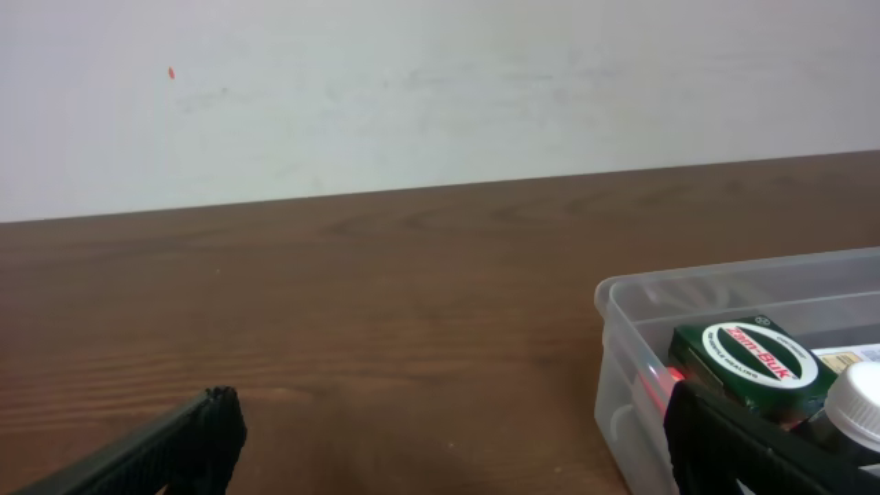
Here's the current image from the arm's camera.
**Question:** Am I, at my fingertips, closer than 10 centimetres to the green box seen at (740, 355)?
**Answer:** No

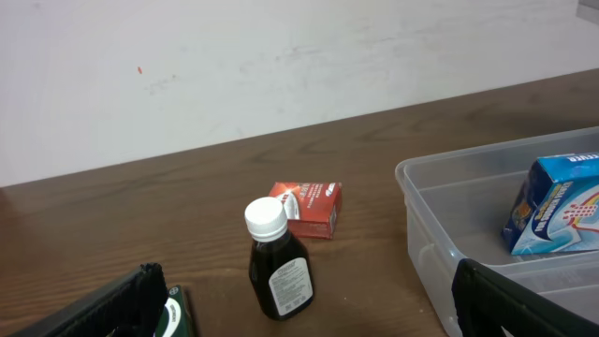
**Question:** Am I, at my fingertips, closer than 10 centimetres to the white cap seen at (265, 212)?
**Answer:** No

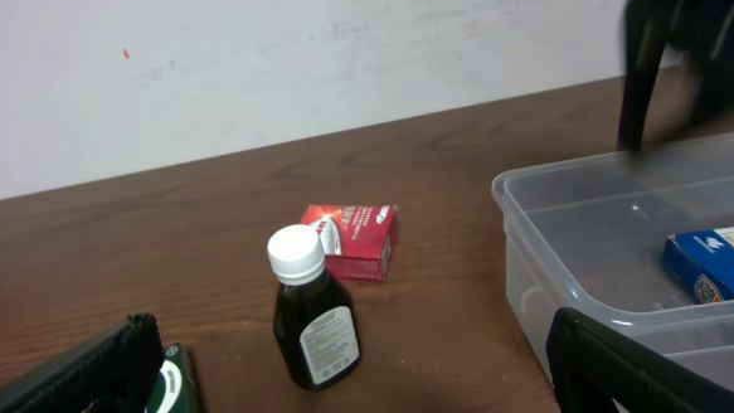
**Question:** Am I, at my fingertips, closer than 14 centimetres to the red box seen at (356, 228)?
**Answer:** No

